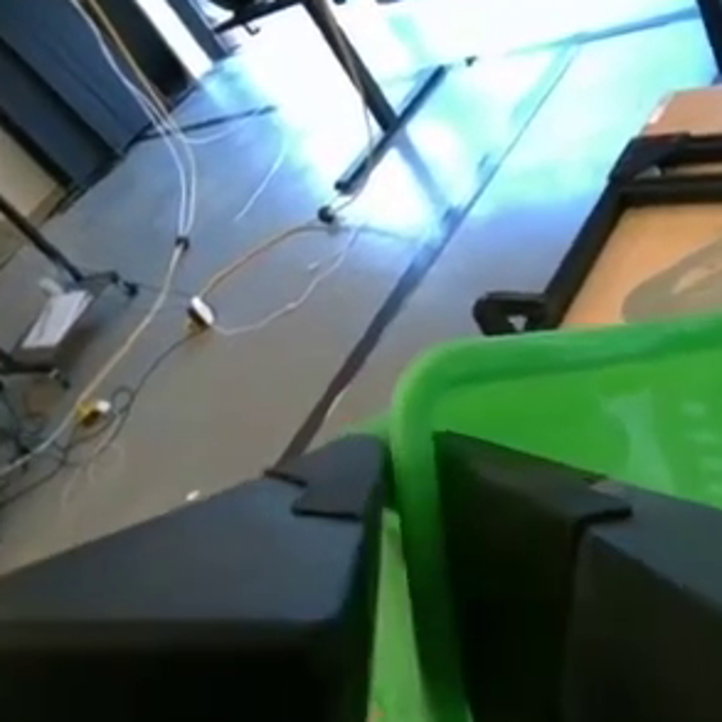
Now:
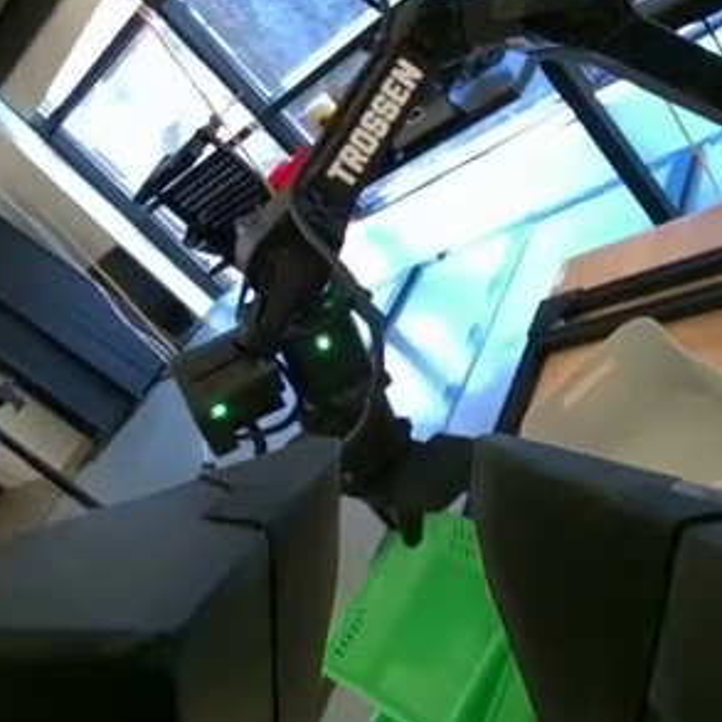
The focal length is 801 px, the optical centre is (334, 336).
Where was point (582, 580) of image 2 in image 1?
on the gripper
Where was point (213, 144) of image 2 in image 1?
out of view
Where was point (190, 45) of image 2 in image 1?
out of view
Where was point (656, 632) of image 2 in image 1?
on the gripper
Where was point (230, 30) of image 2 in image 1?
out of view
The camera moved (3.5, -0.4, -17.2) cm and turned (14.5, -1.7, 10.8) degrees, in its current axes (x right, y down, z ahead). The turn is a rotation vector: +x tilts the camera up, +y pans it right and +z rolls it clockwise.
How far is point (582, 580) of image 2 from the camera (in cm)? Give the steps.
Match in image 1: it moves with the camera, so can't triangulate
Depth by eye ~ 7.4 cm
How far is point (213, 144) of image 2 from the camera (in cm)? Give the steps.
Match in image 1: out of view, so can't triangulate
Depth by eye ~ 337.4 cm
